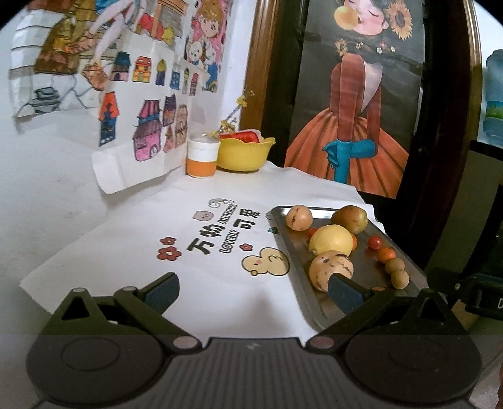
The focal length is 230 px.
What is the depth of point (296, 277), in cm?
27.9
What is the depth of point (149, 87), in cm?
33.2
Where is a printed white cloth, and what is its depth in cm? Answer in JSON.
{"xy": [210, 232], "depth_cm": 35.1}
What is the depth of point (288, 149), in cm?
101.9
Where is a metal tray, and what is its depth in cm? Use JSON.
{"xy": [369, 274], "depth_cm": 29.7}
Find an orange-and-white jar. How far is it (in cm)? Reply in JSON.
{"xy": [203, 147], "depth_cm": 54.9}
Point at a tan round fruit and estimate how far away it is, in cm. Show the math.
Pixel: (299, 217)
Edge pixels: (294, 230), (305, 206)
Span in pixels = sqrt((305 - 294)^2 + (230 - 206)^2) = 26 px
Physical span: about 4.5 cm
Distance from the camera = focal length * physical span / span in pixels = 230 * 4.5 / 26 = 39.8 cm
